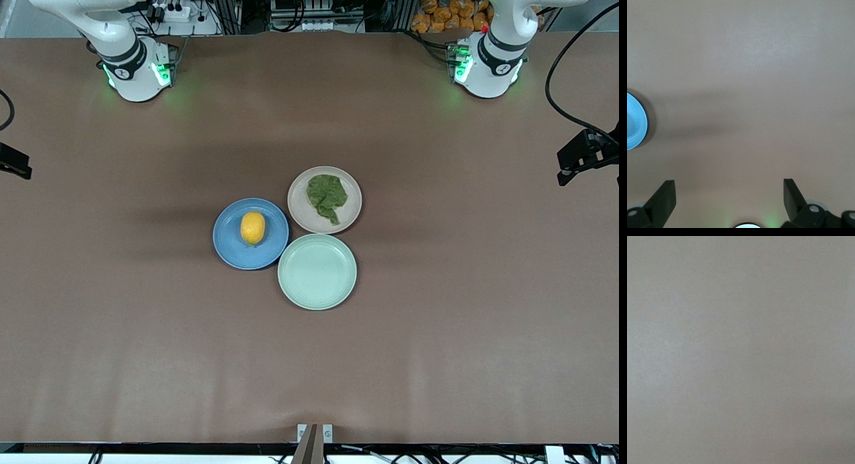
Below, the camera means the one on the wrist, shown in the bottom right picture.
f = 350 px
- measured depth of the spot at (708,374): 610 millimeters
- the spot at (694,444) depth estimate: 601 millimeters
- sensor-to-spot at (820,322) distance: 615 millimeters
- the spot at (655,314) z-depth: 620 millimeters
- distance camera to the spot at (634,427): 605 millimeters
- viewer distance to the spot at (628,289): 624 millimeters
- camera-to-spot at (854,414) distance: 601 millimeters
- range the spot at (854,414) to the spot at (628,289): 458 millimeters
